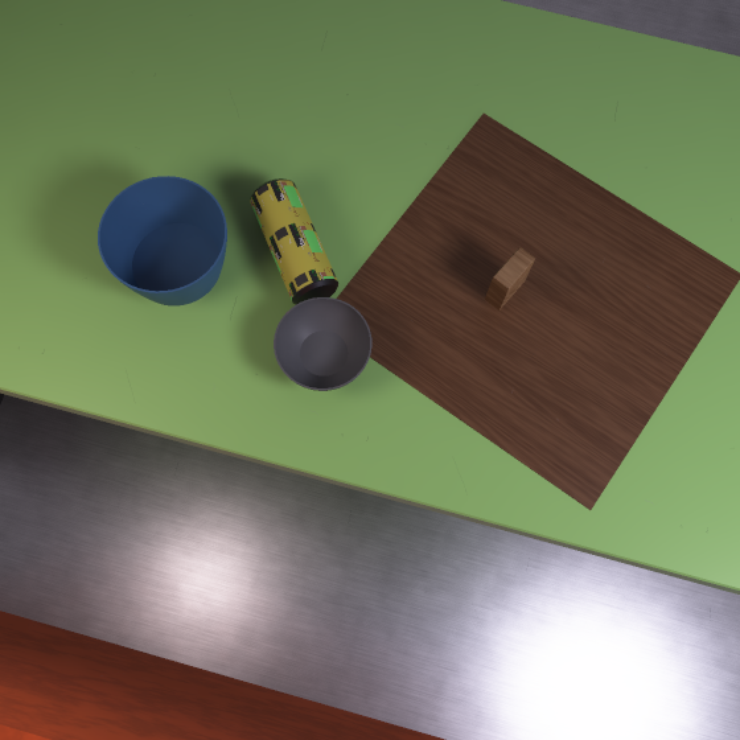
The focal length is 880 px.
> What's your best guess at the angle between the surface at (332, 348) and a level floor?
0°.
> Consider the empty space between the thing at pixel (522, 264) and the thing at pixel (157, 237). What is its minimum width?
27.5 cm.
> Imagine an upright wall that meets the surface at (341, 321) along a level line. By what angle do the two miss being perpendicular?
48°.
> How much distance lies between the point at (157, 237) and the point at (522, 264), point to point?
40.1 cm.
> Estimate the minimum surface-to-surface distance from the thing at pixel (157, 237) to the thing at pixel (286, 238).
4.0 cm.
